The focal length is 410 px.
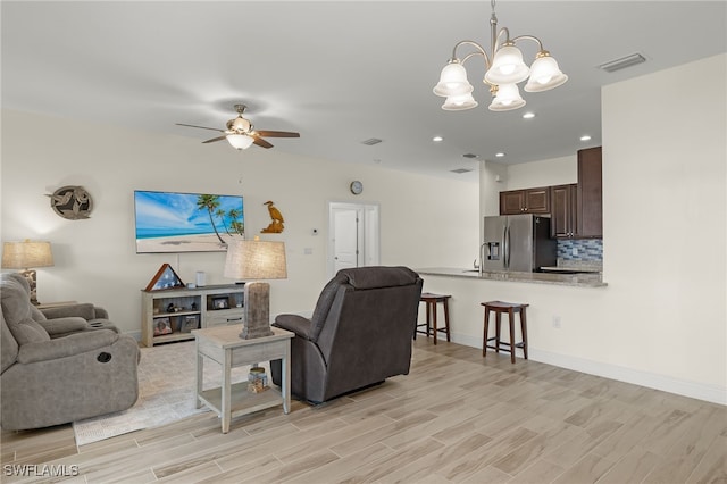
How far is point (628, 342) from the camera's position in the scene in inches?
144

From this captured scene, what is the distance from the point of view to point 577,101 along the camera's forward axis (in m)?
4.14

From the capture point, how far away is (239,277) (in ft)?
9.16

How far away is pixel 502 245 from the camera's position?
21.7 feet

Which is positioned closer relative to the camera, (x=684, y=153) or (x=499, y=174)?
(x=684, y=153)

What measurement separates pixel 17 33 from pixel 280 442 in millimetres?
3247

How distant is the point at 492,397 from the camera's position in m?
3.30

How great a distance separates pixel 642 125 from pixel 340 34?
2730mm

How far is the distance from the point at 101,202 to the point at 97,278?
2.98ft

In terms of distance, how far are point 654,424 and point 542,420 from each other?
750mm

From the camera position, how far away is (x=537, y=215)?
6.72 meters

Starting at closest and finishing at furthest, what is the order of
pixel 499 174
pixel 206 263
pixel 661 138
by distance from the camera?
pixel 661 138 → pixel 206 263 → pixel 499 174

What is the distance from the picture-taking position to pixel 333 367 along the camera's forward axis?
3.01 m

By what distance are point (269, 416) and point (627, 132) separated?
3.83m

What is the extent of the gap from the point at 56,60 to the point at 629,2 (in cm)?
406

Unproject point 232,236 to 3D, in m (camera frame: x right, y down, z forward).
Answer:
(-1.85, -0.07, 5.80)

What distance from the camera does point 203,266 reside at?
565 centimetres

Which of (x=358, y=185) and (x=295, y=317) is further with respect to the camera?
(x=358, y=185)

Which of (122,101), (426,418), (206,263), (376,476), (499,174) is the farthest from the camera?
(499,174)

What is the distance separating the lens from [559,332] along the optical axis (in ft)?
13.6

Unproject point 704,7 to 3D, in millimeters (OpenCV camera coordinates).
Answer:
(2067, -1421, 2488)

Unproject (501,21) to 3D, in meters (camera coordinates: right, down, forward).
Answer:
(0.89, -1.42, 2.64)
